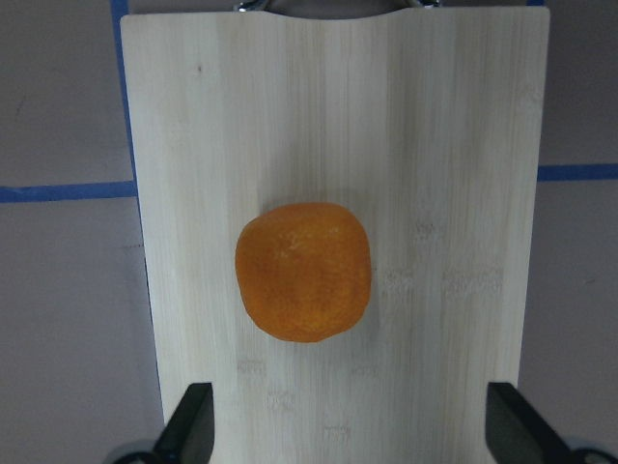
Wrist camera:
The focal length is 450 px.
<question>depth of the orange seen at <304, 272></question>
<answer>Around 21.3 cm</answer>
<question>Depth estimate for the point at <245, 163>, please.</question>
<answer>Around 26.8 cm</answer>
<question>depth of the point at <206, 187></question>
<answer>Around 27.2 cm</answer>
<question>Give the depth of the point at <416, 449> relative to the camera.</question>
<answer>Around 31.6 cm</answer>
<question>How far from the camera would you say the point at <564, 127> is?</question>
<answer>Around 27.0 cm</answer>
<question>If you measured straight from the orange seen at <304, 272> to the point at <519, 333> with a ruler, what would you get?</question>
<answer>Around 17.0 cm</answer>
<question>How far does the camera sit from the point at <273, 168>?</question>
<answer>Around 26.9 cm</answer>
